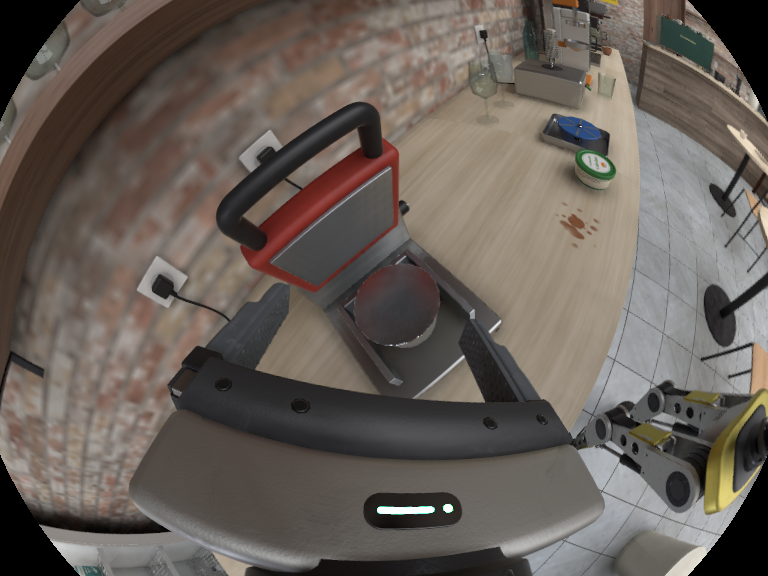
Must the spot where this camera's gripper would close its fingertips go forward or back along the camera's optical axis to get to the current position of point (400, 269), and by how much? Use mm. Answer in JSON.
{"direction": "forward", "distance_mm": 186}

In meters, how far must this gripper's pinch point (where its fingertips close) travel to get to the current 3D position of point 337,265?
0.17

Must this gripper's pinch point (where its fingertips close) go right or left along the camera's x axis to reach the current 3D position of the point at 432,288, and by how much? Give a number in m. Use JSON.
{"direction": "right", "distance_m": 0.063}

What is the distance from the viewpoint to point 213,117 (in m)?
0.30

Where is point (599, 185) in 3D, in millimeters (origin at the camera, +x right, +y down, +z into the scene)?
(440, -209, 351)

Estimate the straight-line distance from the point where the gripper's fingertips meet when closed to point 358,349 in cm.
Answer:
23.3

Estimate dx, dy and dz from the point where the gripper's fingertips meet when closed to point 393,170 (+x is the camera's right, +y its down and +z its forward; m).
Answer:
(0.011, -0.123, 0.058)

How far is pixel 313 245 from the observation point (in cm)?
21.7

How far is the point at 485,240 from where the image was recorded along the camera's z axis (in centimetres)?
40.6

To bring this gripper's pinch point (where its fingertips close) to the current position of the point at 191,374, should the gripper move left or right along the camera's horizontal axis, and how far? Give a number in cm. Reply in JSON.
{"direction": "left", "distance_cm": 5.7}

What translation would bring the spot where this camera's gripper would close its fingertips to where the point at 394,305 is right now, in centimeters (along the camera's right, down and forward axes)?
(1.6, 0.5, 16.4)

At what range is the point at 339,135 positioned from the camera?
0.14m

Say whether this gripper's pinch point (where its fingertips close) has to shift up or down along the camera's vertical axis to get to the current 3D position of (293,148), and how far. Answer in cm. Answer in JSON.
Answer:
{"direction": "up", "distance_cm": 10.1}

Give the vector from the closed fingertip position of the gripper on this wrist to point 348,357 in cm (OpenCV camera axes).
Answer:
(-5.4, 9.4, 23.9)

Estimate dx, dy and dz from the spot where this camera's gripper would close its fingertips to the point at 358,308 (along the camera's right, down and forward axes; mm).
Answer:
(-31, 10, 179)

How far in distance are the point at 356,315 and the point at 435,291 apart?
10.6 centimetres

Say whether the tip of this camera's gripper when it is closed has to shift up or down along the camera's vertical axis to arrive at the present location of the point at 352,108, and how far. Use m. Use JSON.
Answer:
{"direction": "up", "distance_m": 0.131}

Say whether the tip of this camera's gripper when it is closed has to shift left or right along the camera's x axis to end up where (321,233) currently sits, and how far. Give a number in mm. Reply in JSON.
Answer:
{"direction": "left", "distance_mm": 51}

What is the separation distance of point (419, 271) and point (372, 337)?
0.342ft

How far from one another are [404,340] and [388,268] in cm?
10.5
